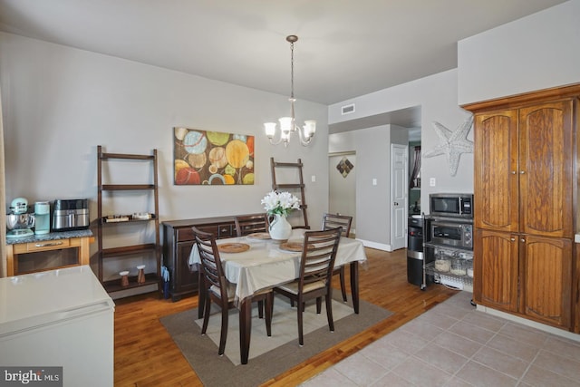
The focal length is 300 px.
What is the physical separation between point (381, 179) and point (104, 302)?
16.7 ft

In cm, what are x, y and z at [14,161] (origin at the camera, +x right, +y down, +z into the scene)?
(-269, -31, 288)

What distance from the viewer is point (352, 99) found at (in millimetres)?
5023

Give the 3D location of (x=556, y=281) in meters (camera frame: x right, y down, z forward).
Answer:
(2.29, 0.75, 2.53)

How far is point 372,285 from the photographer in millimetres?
3850

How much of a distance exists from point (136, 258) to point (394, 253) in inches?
167

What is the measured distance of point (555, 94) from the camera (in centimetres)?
249

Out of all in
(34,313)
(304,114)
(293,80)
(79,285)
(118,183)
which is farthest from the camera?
(304,114)

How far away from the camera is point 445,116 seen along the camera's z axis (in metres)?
3.82

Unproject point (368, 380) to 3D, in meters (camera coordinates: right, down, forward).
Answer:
(0.53, 1.27, 2.01)

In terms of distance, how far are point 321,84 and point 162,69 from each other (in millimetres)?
2140

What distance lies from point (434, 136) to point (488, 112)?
0.99 m

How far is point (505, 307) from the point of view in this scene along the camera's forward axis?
2.83 m

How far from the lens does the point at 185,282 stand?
3420mm

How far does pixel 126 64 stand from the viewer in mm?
3449

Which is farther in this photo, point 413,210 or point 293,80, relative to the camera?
point 413,210

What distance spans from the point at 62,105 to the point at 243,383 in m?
3.22

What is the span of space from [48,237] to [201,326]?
62.3 inches

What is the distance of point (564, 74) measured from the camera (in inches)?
96.3

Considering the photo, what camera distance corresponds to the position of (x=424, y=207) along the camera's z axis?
3994 mm

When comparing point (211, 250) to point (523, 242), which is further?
point (523, 242)

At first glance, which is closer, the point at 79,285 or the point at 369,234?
the point at 79,285

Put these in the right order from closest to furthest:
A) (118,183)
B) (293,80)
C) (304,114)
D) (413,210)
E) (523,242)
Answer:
(523,242), (118,183), (293,80), (304,114), (413,210)
